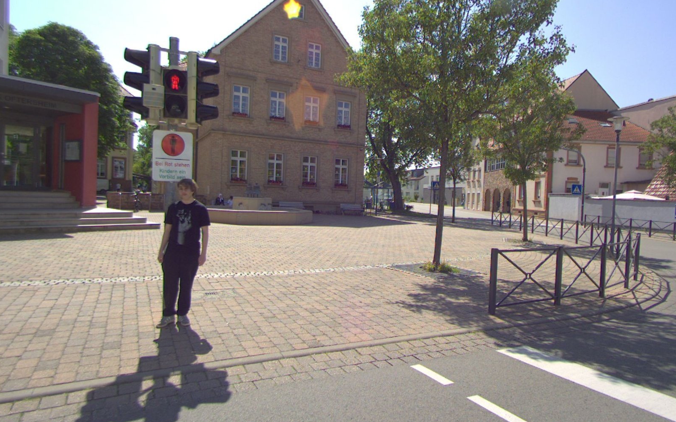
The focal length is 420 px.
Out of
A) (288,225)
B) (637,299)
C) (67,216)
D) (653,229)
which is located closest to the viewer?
(637,299)

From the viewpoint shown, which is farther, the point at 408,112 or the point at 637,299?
the point at 408,112

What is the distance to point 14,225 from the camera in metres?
11.2

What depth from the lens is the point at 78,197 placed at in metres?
14.6

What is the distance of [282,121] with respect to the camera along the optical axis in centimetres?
2839

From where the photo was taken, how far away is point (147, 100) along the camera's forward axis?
4.51 metres

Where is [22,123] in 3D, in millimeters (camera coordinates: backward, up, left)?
(-15296, 3067, 11465)

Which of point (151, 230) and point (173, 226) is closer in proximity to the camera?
point (173, 226)

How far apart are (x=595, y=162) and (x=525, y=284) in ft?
119

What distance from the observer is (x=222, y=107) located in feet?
87.8

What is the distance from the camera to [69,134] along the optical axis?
14856 mm

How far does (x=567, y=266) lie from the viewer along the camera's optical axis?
10.6 meters

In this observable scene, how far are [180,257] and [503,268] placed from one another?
7534 mm

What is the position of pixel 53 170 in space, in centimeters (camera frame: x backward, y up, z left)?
(-1596, 146, 1079)

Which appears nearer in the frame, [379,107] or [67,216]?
[379,107]

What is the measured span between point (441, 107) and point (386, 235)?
24.2 feet

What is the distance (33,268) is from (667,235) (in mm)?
26790

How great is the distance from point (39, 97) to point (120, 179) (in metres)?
50.6

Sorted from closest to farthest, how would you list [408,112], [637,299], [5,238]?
[637,299], [408,112], [5,238]

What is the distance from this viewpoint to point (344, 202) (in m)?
30.9

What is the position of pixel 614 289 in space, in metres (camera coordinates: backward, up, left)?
(-8.06, -1.46, -5.40)

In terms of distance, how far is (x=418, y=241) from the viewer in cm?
1440

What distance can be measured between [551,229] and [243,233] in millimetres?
18742
